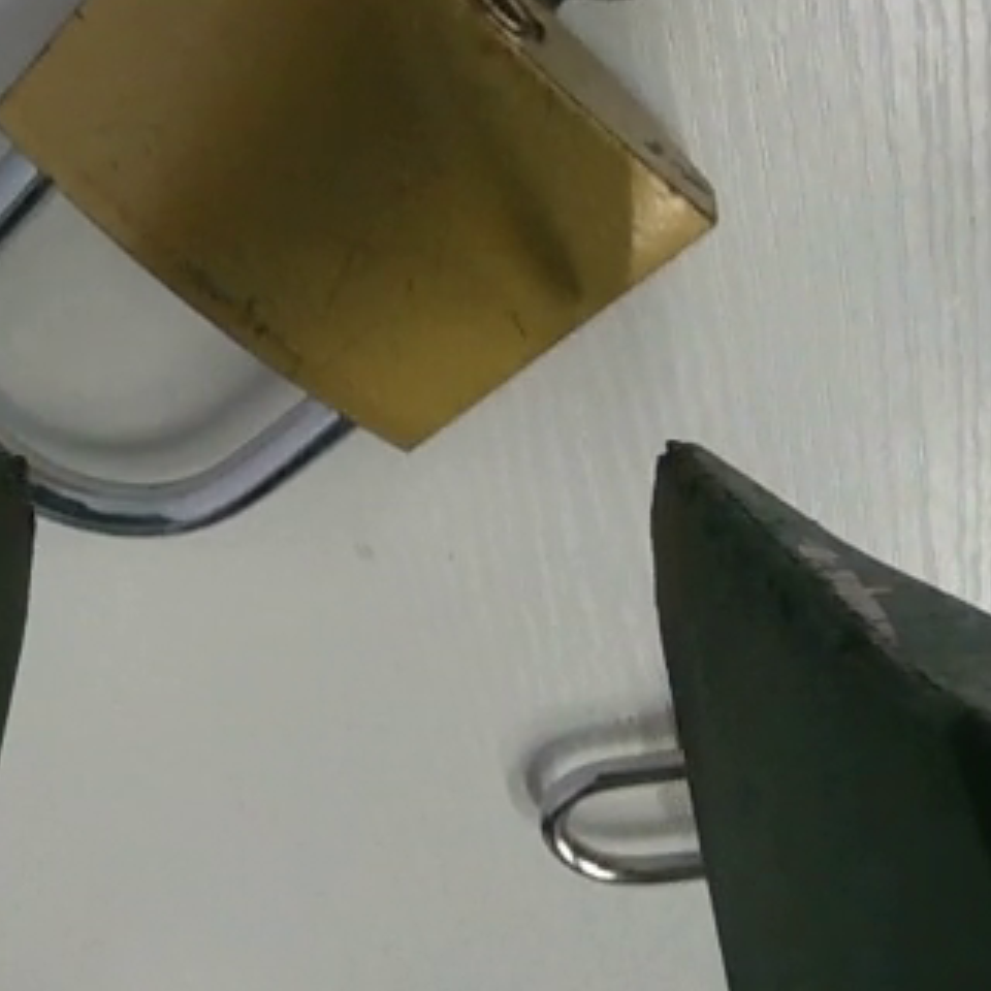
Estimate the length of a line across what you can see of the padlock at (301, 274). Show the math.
Actual size: about 6.3 cm
Endpoints: (53, 39), (454, 418)
Size in pixels = sqrt((454 - 53)^2 + (418 - 39)^2) = 552 px
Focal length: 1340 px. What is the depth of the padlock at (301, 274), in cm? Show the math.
Depth = focal length * actual size / size in pixels = 1340 * 6.3 / 552 = 15.3 cm
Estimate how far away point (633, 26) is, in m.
0.150
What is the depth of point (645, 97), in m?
0.154
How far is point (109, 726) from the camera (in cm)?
22.9
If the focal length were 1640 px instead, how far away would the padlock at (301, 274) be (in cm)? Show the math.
Depth = focal length * actual size / size in pixels = 1640 * 6.3 / 552 = 18.7 cm
